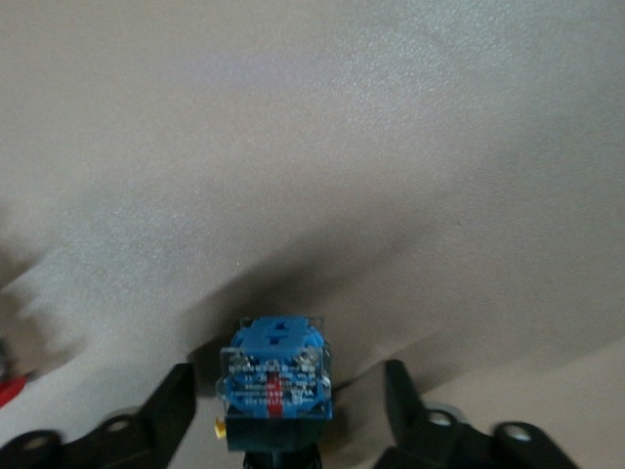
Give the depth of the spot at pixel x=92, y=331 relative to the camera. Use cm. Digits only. 14.9
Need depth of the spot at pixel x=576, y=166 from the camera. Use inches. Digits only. 5.1
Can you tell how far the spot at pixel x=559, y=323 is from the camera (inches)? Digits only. 5.6
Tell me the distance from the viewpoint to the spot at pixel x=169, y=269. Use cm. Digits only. 14.2
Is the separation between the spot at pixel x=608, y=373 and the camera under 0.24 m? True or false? True
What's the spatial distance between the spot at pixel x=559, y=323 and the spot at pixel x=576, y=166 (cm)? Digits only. 5.8
